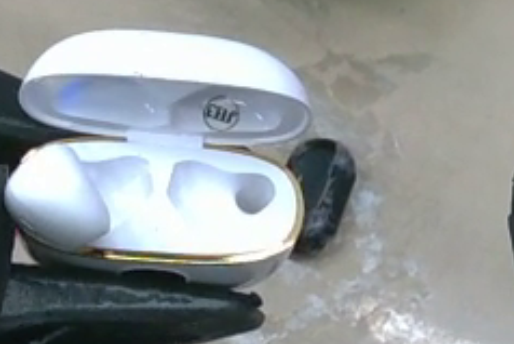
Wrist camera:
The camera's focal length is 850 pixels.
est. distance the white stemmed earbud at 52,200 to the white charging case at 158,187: 20 mm
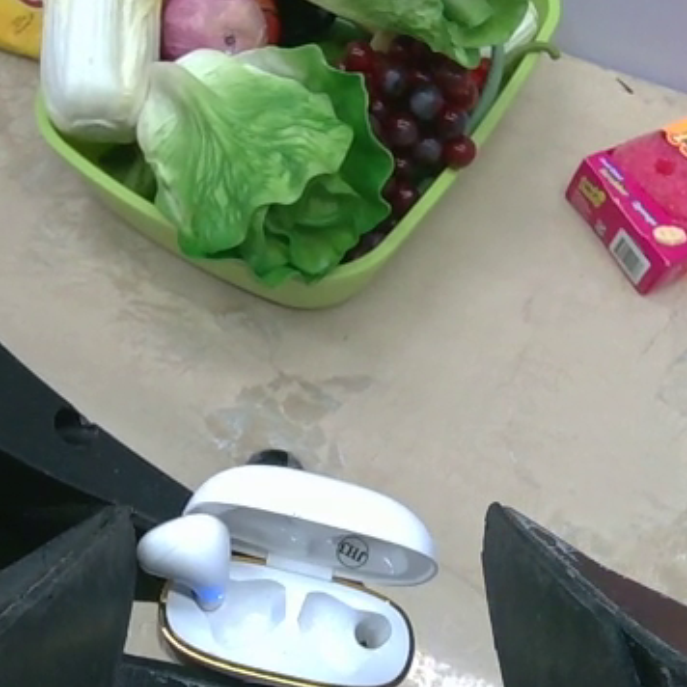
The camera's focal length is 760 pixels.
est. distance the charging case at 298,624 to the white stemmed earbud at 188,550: 29 mm
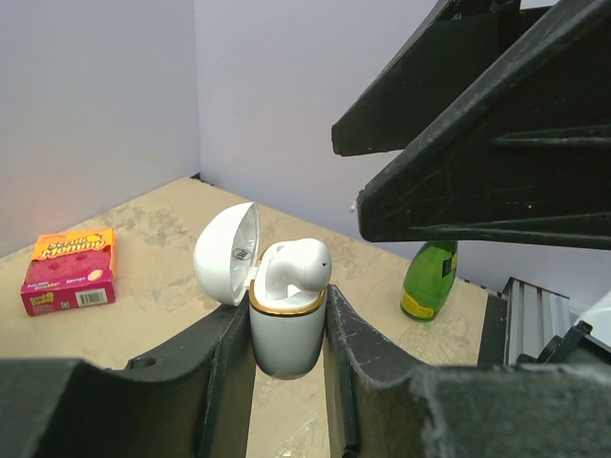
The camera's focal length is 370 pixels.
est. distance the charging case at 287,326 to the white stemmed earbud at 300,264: 18 mm
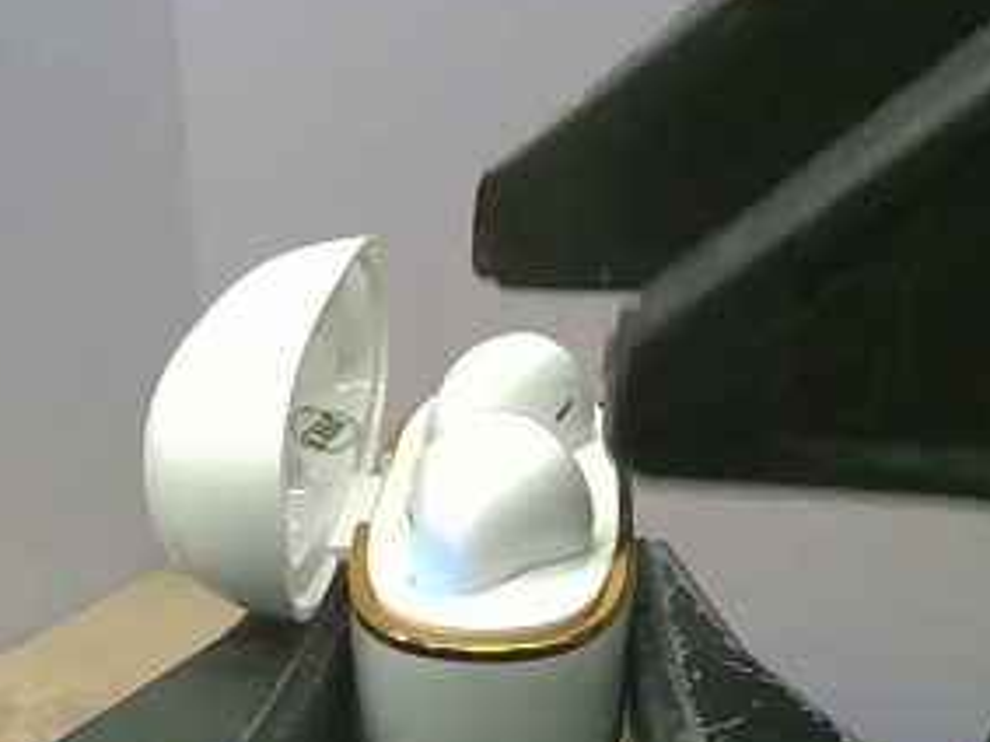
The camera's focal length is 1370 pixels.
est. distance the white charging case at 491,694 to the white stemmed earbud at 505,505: 15 mm
